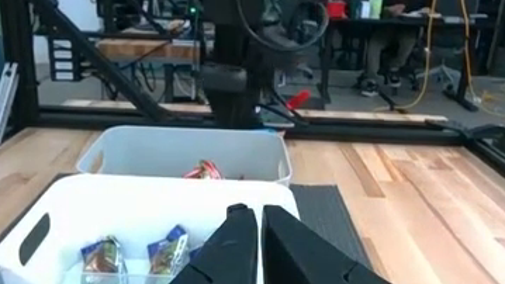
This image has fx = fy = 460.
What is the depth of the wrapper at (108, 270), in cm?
37.2
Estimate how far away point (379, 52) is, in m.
4.243
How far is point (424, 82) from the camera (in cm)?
449.3
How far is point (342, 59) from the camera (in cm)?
429.9
